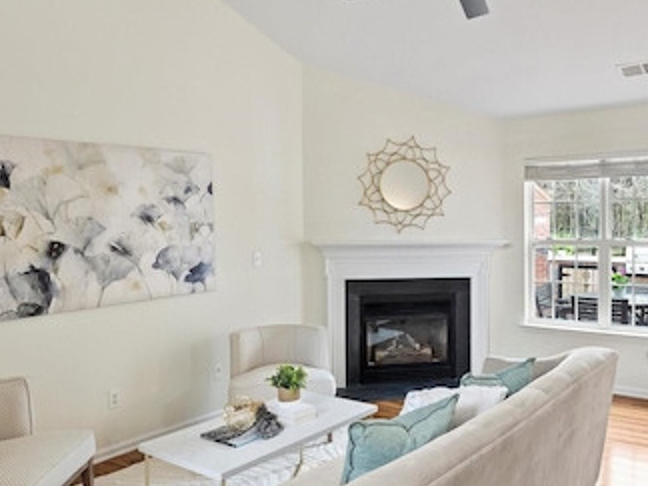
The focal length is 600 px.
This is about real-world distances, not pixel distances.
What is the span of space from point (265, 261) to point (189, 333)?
0.85 meters

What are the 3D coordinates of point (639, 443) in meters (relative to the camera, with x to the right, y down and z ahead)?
(2.12, 1.34, 3.76)

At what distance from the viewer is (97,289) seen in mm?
3983

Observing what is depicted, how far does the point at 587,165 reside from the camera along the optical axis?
5.06 metres

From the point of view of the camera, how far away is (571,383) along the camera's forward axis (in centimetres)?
230

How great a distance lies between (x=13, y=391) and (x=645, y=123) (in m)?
4.77

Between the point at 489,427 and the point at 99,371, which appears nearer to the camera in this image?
the point at 489,427

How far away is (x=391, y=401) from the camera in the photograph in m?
5.05

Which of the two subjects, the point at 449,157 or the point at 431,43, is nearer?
the point at 431,43

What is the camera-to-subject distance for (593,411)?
2571 millimetres

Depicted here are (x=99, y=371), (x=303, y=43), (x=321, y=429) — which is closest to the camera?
(x=321, y=429)

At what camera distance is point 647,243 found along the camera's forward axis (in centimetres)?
480

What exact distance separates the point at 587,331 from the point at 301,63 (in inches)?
135

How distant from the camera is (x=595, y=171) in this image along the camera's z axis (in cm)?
500

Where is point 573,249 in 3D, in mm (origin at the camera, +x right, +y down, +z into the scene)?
(2337, 56, 5286)

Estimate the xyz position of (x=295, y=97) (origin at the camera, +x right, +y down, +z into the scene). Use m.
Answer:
(-0.22, -1.24, 5.14)

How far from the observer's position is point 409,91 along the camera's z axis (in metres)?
5.16

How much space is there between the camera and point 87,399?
13.1 ft

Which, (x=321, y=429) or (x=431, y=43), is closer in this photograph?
(x=321, y=429)

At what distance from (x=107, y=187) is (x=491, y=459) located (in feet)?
10.1

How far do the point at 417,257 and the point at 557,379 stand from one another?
299 cm

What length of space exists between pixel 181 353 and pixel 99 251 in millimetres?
954

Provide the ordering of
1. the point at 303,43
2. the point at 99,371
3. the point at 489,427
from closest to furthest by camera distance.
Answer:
the point at 489,427
the point at 99,371
the point at 303,43
